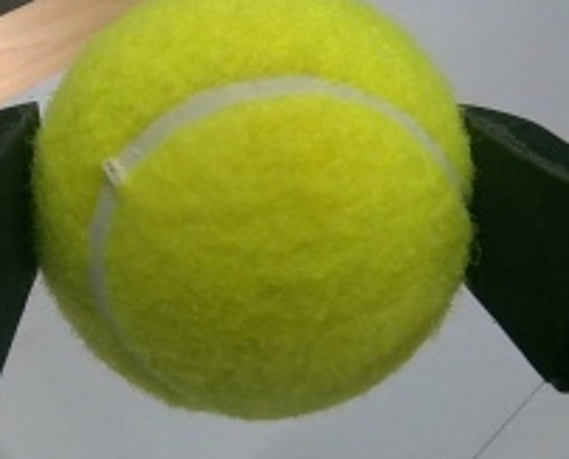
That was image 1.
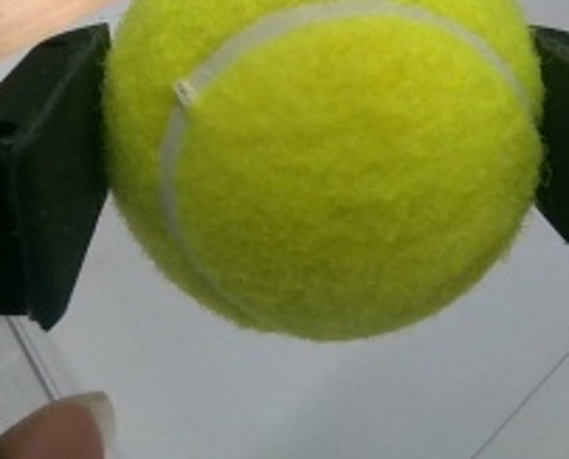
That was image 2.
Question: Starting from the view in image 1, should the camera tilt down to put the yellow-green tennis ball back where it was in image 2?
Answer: yes

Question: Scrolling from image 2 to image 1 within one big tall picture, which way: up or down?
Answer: up

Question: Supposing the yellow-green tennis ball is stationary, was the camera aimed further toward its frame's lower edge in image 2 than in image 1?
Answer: yes

